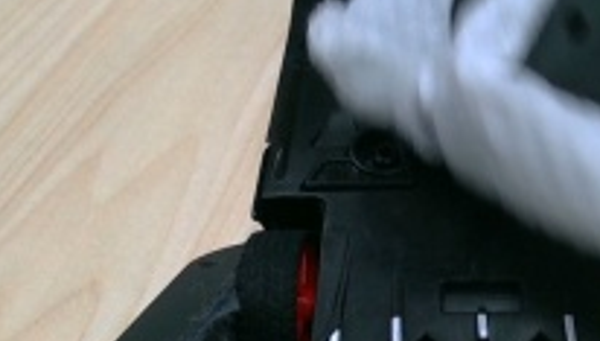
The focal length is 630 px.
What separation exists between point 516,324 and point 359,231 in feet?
0.077

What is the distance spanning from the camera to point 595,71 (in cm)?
7.1

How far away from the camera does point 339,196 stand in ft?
0.280

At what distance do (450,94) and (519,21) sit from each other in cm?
1.2

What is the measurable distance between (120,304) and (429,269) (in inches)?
3.38

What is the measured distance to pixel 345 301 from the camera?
7.5 cm

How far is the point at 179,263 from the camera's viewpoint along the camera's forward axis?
0.143 meters

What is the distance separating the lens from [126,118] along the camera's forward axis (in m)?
0.175

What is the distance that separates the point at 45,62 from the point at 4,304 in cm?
7.6

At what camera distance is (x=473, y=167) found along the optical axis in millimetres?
75

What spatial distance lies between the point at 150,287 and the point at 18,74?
0.287 feet

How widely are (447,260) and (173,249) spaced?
8.4 cm

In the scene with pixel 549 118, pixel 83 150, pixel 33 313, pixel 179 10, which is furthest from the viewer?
pixel 179 10

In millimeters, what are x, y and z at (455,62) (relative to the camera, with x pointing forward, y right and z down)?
(72, 18, -12)

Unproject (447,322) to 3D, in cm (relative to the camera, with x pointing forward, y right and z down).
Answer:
(7.1, 1.7, 1.8)

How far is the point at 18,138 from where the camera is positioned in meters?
0.181

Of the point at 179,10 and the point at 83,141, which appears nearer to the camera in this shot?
the point at 83,141

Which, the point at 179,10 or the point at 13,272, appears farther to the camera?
the point at 179,10

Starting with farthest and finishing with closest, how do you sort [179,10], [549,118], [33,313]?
1. [179,10]
2. [33,313]
3. [549,118]

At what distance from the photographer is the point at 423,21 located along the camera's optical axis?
8.7 centimetres

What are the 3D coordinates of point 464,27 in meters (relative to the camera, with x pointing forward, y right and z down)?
(0.074, 0.019, -0.017)

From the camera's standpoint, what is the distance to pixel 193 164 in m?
0.160

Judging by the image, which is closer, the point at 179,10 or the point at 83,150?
the point at 83,150
